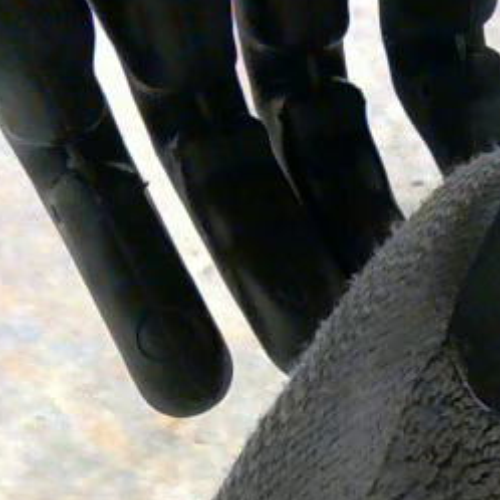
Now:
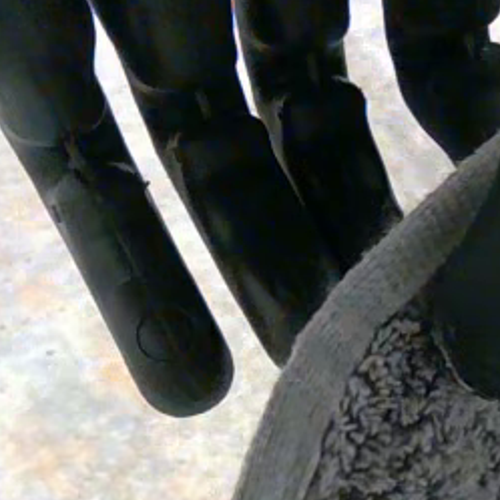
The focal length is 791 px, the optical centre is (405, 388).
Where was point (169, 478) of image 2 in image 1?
out of view
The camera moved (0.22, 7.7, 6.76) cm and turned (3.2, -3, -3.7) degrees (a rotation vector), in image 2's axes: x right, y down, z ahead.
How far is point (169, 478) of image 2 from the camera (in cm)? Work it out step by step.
Match in image 1: out of view, so can't triangulate
Estimated depth ≈ 66.8 cm
